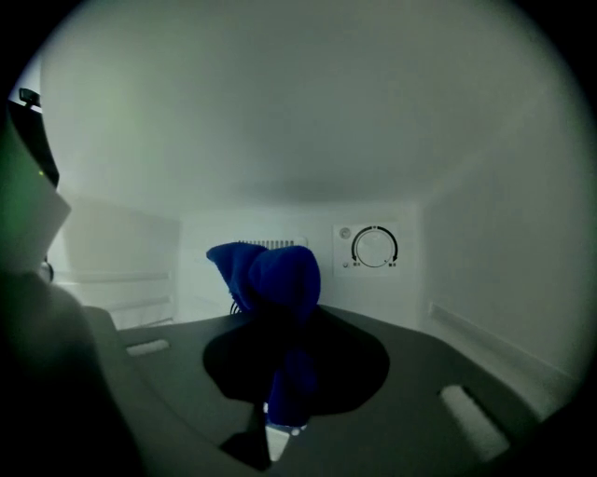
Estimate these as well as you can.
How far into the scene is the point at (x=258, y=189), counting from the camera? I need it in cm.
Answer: 12.1
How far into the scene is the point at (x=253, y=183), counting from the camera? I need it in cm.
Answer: 11.0
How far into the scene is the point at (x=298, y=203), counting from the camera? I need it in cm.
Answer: 14.3
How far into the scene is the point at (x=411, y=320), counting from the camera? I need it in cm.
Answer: 10.5
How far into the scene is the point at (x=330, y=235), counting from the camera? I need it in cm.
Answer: 13.9
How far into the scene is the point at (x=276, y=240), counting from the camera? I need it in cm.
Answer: 15.5
